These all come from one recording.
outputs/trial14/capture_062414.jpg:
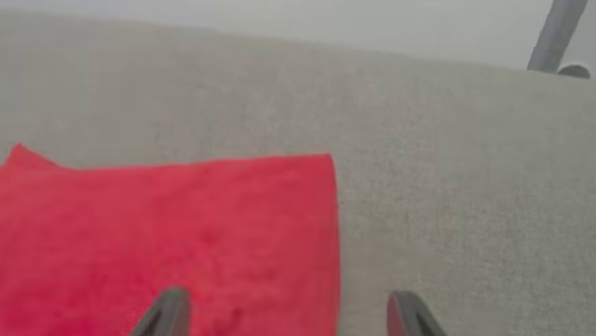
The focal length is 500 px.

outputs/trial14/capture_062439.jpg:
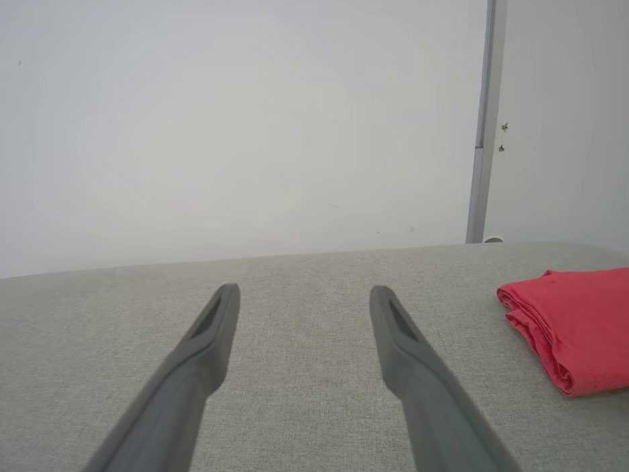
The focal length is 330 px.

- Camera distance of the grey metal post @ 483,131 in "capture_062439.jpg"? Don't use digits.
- five hundred eighty-six millimetres
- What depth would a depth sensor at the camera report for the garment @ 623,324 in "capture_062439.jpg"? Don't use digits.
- two hundred forty-seven millimetres
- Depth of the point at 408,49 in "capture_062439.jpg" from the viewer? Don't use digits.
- five hundred twenty-seven millimetres
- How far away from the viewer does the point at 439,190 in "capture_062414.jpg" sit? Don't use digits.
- two hundred ninety-three millimetres
